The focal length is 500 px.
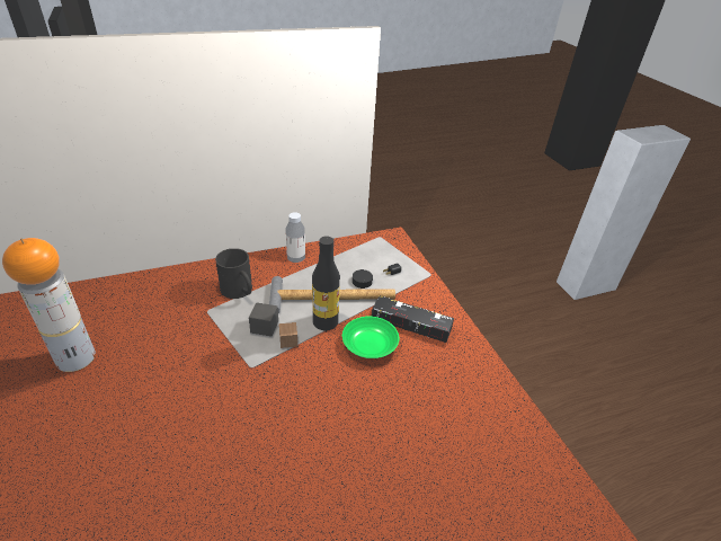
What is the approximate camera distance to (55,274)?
0.903m

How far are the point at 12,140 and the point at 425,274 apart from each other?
3.616ft

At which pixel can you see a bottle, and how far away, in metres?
(326, 287), 1.049 metres

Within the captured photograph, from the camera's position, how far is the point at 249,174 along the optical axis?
1.529 meters

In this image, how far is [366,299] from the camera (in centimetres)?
121.1

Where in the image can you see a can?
(51, 304)

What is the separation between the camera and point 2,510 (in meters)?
0.788

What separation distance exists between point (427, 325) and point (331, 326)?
21.6cm

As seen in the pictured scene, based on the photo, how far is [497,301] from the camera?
2.296 m

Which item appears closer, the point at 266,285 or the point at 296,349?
the point at 296,349

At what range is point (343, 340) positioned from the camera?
42.39 inches

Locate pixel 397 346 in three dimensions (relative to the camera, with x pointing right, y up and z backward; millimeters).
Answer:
(82, -170, -1106)

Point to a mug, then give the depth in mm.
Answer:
[233,276], 1153 mm

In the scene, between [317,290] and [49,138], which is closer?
[317,290]

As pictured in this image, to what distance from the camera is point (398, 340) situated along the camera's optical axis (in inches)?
42.73

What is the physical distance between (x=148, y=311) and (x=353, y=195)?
81.4 cm

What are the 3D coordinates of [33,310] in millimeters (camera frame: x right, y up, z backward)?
(-590, -72, -893)

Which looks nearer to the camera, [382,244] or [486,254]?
[382,244]

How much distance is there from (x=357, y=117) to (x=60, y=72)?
795mm

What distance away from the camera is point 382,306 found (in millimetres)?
1154
